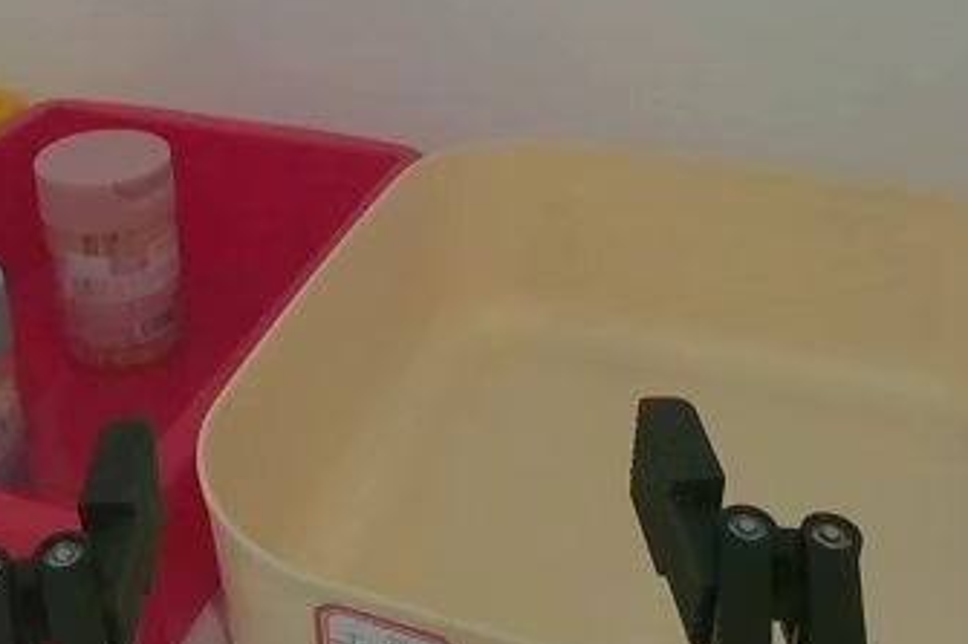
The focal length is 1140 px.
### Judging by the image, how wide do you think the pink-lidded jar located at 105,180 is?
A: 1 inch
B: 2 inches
B

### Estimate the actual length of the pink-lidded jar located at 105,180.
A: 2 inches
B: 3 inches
B

